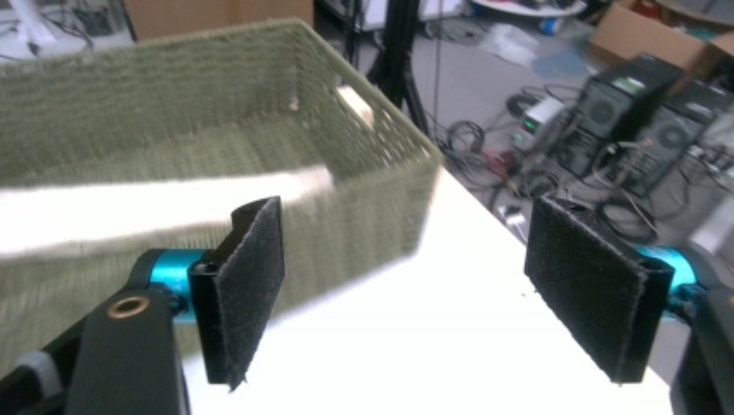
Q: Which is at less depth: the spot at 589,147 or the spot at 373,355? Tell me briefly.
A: Going with the spot at 373,355.
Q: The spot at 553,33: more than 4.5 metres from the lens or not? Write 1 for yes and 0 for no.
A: 0
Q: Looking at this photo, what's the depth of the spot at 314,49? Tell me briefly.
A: Around 0.40 metres.
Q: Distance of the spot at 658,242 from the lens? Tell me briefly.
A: 1.28 metres.
